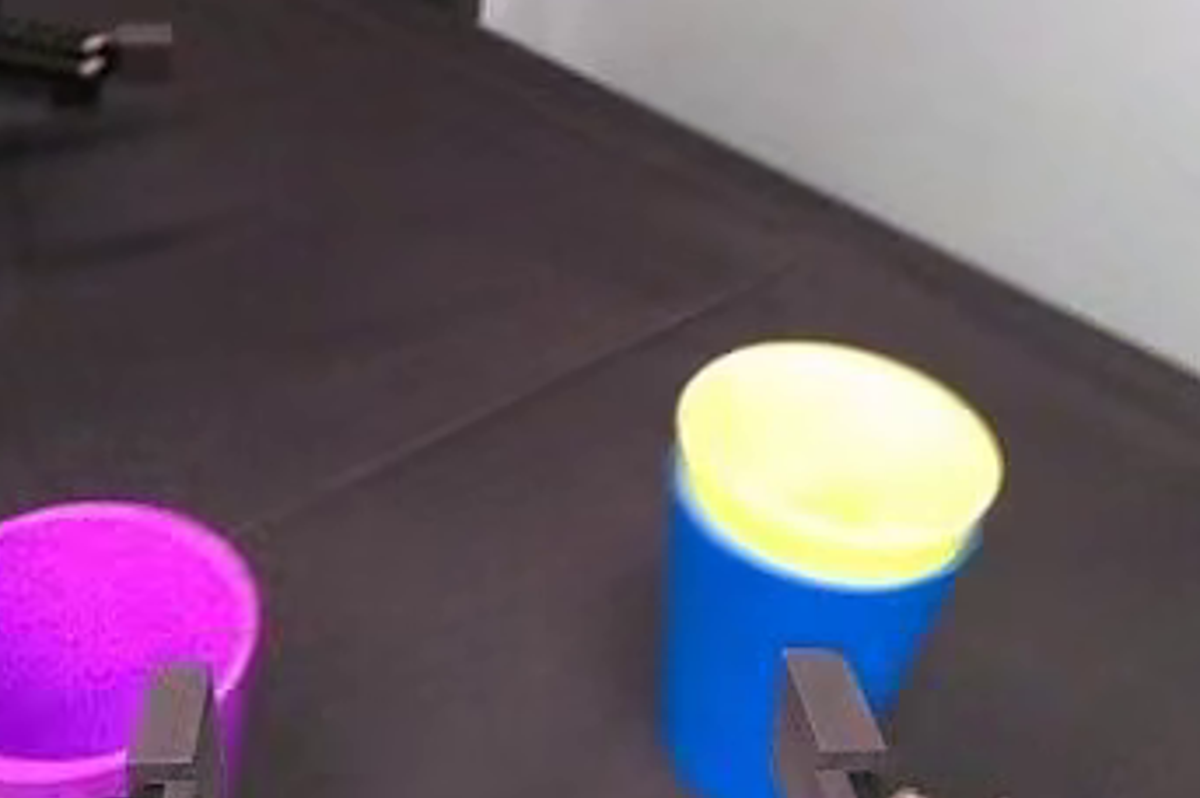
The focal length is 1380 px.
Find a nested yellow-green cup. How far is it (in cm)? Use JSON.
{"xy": [841, 463], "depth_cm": 28.6}
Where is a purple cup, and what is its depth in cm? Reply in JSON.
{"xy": [64, 673], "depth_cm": 28.1}
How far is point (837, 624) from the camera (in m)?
0.27
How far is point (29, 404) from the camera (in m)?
0.43
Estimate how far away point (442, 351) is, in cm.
46.6
